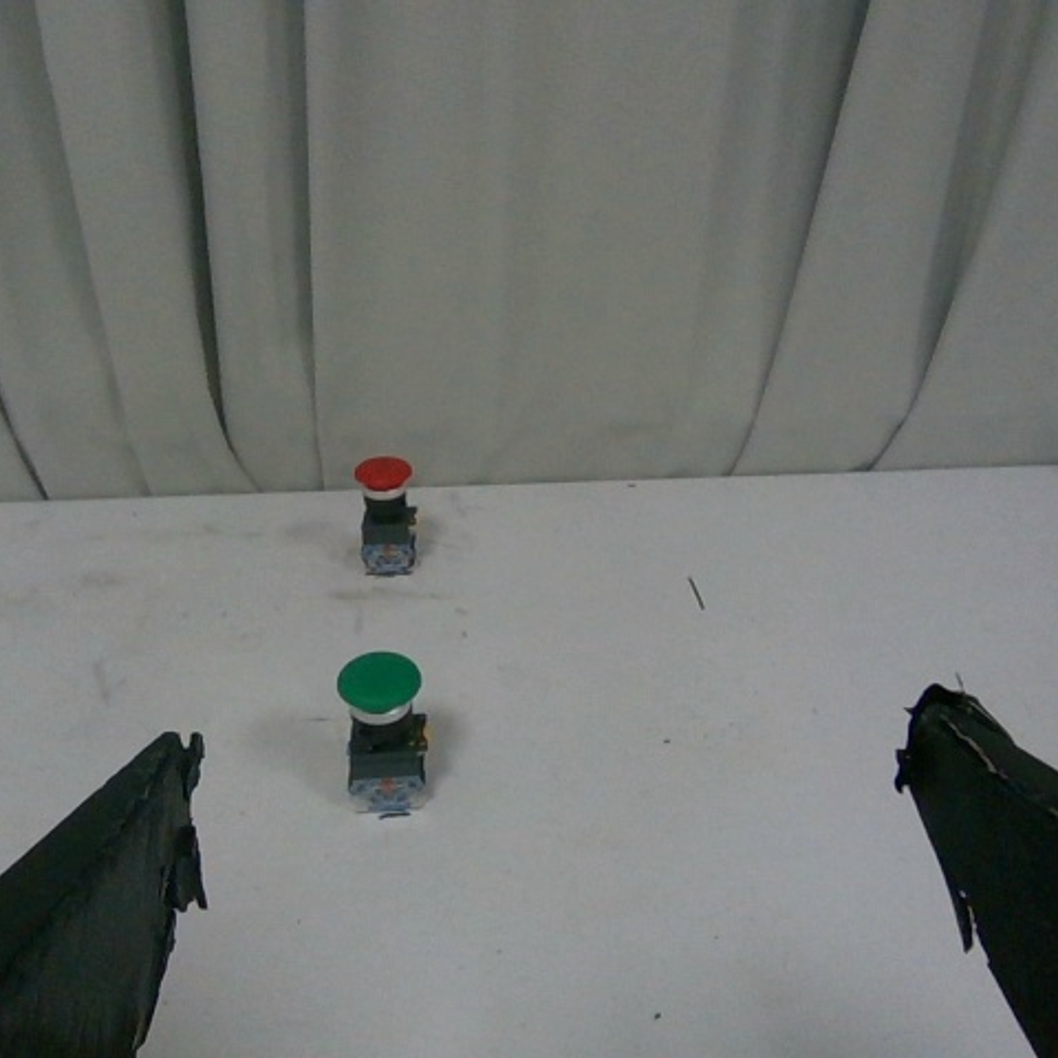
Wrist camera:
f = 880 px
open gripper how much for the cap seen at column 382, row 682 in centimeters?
3.3 cm
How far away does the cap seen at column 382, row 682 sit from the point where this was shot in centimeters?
39.1 cm
